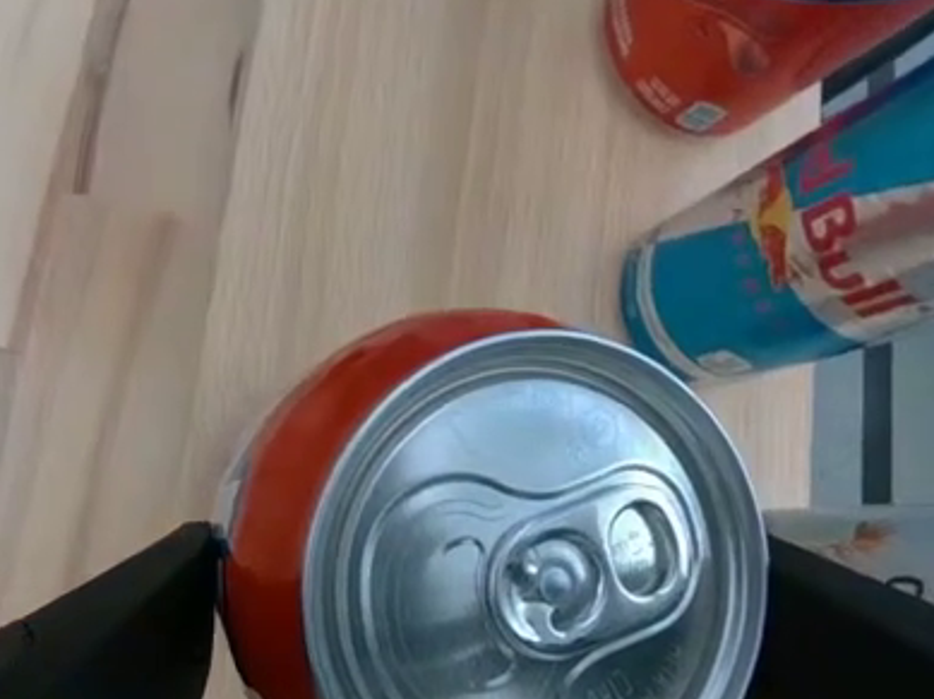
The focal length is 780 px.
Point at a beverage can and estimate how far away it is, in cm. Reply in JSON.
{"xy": [498, 560], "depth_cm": 8.2}
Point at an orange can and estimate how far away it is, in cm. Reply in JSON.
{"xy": [723, 44], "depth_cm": 20.9}
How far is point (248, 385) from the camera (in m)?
0.199
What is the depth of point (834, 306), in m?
0.171
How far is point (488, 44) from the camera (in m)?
0.235
